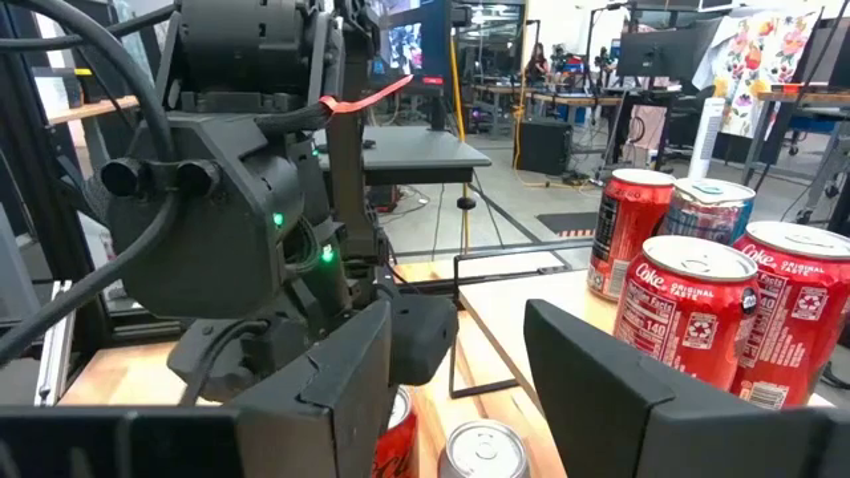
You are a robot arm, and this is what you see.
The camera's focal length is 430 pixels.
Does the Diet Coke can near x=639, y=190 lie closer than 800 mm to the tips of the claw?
Yep
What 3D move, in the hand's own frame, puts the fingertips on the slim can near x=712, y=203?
Right: 195 mm, down: 26 mm, forward: 198 mm
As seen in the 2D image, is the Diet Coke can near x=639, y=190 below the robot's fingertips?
Nope
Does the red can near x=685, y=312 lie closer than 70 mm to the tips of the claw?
Nope
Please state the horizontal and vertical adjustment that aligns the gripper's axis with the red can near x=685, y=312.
Right: 125 mm, down: 56 mm
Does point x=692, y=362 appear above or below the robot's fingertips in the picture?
Below
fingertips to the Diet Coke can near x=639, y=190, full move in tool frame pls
Right: 179 mm, down: 35 mm, forward: 271 mm
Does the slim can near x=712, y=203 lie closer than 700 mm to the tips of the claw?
Yep
